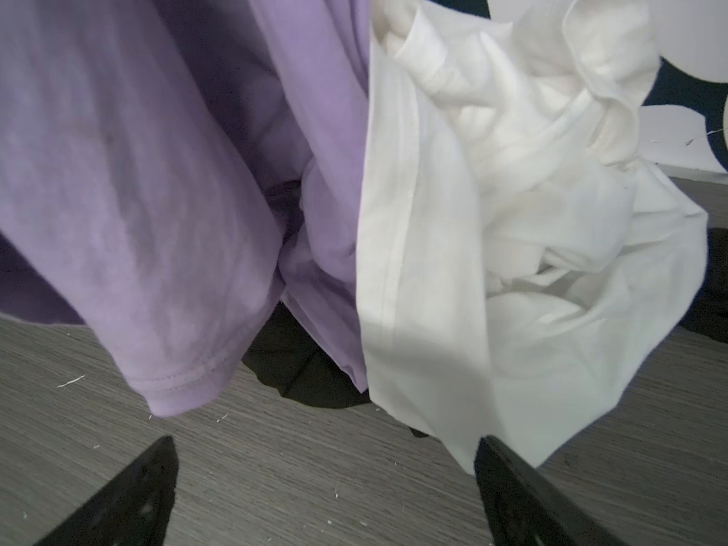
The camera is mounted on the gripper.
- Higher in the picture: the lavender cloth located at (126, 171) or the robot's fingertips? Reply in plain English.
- The lavender cloth located at (126, 171) is higher in the picture.
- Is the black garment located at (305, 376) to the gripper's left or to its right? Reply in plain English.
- With respect to the fingers, the black garment located at (305, 376) is located on the left.
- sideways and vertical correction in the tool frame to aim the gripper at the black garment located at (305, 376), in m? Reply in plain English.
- To center the black garment located at (305, 376) on the tool axis, the gripper moves 0.021 m to the left and 0.073 m down.
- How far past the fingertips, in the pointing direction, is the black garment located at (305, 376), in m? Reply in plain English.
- Ignoring sideways offset, the black garment located at (305, 376) is ahead of the fingertips along the tool axis by 0.101 m.
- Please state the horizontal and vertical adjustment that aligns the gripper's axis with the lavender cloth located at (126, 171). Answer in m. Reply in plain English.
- The sideways and vertical offset from the gripper's axis to the lavender cloth located at (126, 171) is 0.054 m to the left and 0.073 m up.
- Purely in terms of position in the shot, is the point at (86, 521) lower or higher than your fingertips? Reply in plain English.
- The point at (86, 521) is lower in the shot.
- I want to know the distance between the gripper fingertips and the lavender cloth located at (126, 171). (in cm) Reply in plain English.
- The gap from the gripper tips to the lavender cloth located at (126, 171) is around 9.4 cm.
